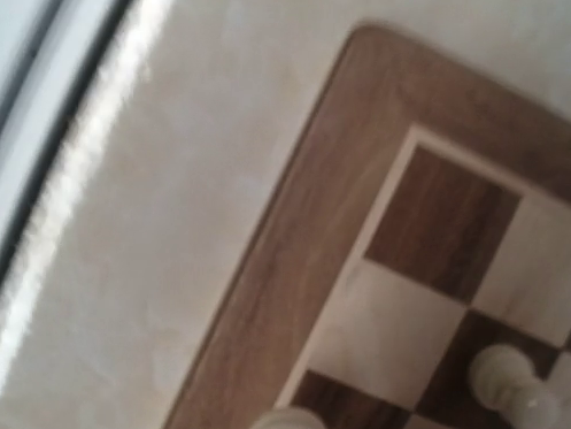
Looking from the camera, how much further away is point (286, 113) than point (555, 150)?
around 21 millimeters
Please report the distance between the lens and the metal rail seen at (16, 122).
around 156 millimeters
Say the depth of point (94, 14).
around 154 millimeters
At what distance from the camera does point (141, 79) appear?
around 157 millimeters
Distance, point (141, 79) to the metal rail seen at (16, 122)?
around 38 millimeters
